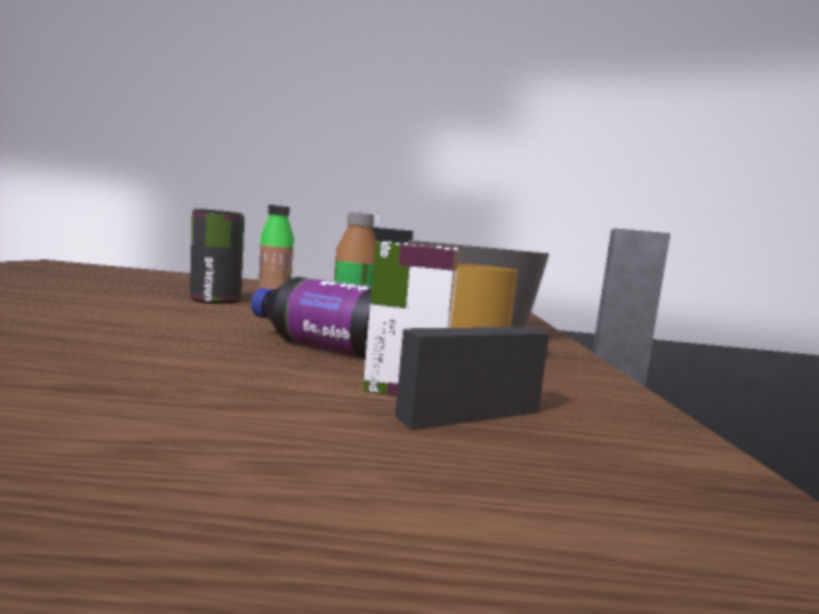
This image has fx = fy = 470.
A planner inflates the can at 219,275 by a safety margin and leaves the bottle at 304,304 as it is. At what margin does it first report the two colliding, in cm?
Approximately 16.9 centimetres.

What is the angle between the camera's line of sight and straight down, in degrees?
Approximately 82°.

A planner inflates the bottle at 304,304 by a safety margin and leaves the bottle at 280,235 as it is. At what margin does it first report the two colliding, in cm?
Approximately 17.5 centimetres.

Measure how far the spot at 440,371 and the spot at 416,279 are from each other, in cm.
Approximately 6.9 centimetres.

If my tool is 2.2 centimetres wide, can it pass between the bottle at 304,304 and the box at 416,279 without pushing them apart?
Yes.

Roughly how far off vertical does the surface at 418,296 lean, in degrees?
Approximately 0°.

